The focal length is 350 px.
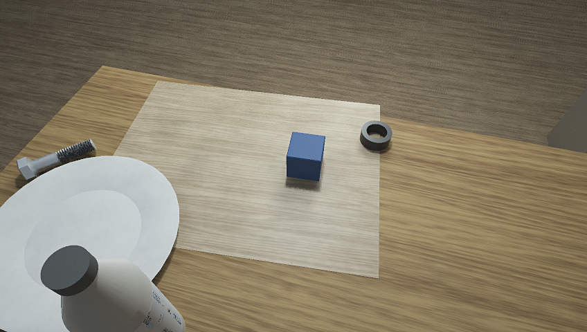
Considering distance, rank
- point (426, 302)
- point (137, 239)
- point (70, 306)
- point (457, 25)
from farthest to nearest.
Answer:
point (457, 25)
point (137, 239)
point (426, 302)
point (70, 306)

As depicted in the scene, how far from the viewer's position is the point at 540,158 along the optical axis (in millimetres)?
544

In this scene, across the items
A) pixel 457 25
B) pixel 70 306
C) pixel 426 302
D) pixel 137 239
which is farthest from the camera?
pixel 457 25

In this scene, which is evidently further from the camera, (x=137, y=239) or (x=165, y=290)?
(x=137, y=239)

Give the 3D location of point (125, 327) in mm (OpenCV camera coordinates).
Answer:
(-127, 122, 268)

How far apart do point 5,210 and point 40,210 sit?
41 mm

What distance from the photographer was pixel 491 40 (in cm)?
199.4

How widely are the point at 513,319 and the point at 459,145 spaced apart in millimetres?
261

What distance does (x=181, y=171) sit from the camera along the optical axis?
1.721 feet

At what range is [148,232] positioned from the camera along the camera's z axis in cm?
45.4

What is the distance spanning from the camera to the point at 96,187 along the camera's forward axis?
0.500m

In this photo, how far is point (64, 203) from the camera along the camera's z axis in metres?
0.484

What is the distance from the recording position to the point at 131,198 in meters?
0.490

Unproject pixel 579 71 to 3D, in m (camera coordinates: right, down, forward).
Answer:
(1.475, -0.488, 1.829)

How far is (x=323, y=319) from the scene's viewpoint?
1.310 feet

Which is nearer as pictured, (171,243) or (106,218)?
(171,243)

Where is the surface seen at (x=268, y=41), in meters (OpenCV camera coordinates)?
(-0.141, -0.692, 1.973)

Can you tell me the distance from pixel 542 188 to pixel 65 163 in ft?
2.306

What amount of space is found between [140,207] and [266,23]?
183.6 cm

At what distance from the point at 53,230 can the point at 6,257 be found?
2.17 inches

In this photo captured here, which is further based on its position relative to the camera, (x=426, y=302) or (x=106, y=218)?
(x=106, y=218)

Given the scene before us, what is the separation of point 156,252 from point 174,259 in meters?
0.023

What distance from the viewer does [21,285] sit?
41.3 cm
